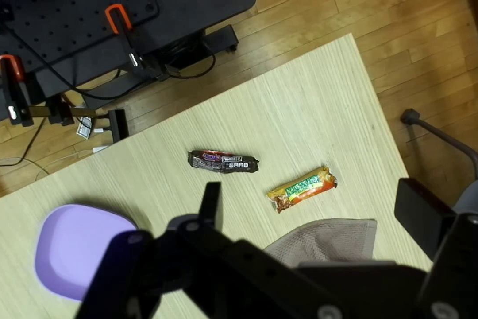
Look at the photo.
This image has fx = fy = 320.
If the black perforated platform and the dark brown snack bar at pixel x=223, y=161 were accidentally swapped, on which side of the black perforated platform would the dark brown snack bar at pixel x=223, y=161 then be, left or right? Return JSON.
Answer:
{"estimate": "left"}
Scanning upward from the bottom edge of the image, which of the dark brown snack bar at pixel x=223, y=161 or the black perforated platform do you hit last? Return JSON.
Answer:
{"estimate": "the black perforated platform"}
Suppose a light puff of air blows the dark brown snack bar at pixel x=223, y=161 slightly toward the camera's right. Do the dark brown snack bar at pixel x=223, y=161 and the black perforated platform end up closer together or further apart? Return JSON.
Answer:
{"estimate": "further apart"}
